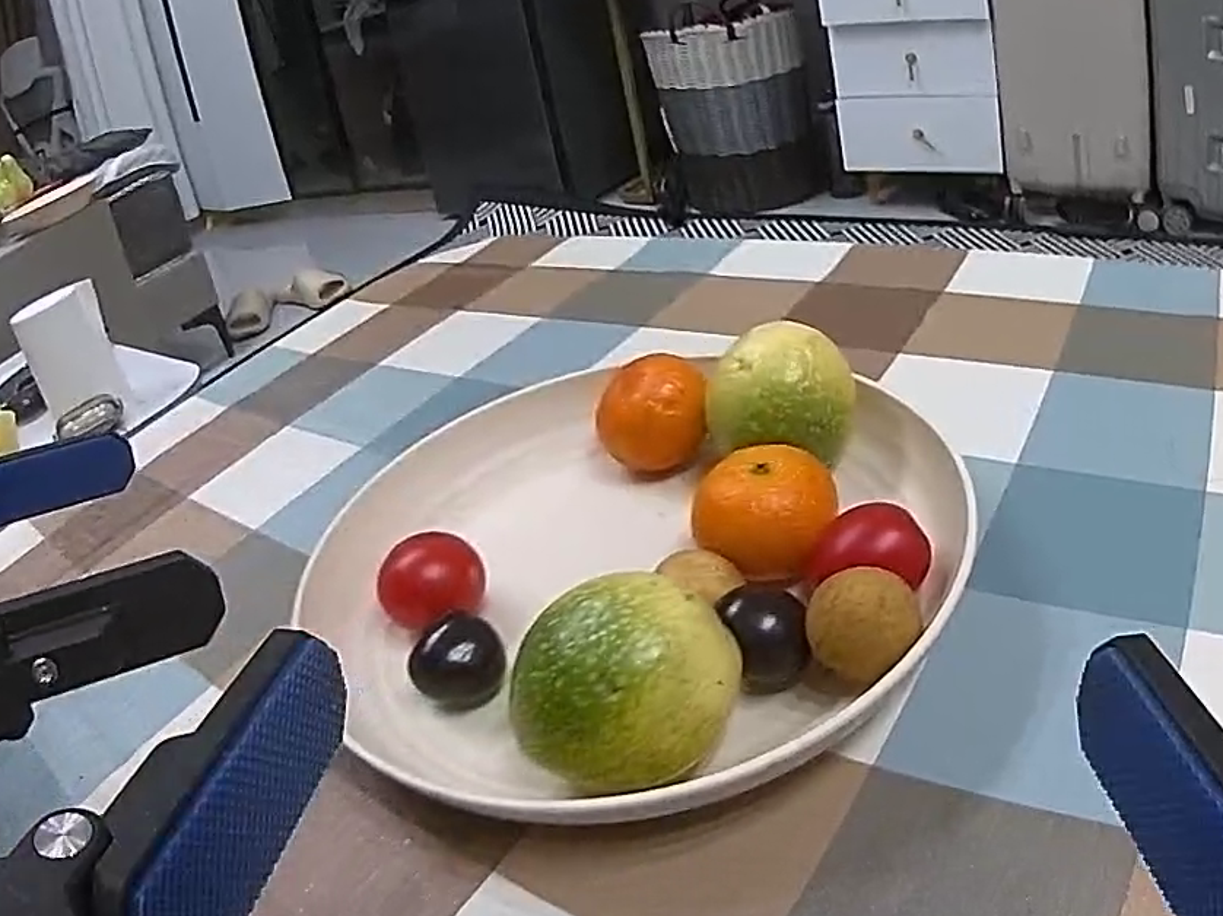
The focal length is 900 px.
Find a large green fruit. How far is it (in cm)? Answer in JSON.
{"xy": [623, 681], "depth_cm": 17.3}
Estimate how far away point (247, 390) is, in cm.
45.9
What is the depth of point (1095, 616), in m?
0.221
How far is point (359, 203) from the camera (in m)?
2.804
